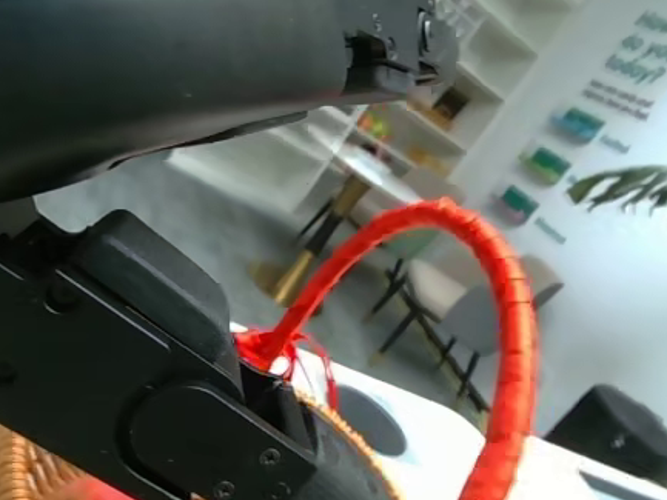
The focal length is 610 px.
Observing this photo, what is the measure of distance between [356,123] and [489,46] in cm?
95.4

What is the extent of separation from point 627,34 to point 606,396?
6.523 ft

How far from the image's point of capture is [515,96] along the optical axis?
371.0 centimetres

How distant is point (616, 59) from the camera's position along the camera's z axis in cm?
315.8

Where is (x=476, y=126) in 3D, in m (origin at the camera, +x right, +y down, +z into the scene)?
(0.909, -0.783, 3.879)

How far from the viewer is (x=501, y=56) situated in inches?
149.21

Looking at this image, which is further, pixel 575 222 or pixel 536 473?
pixel 575 222

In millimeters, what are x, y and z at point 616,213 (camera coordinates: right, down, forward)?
(1320, -172, 2822)

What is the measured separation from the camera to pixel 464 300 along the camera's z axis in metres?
2.598

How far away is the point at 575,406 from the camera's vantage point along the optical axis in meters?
2.264

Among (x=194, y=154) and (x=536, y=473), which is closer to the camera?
(x=536, y=473)

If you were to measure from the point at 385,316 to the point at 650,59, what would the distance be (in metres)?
1.862

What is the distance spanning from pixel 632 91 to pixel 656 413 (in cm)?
158.6

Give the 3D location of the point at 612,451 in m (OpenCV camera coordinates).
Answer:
(0.944, 0.685, 2.036)

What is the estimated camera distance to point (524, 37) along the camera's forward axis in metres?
3.664

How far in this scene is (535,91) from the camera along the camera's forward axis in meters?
3.584

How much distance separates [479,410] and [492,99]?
1991 mm

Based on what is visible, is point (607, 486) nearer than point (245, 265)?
Yes

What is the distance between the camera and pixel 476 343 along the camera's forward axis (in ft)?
8.797

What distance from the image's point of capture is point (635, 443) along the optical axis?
2.001 metres

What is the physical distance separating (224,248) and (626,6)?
2461 millimetres
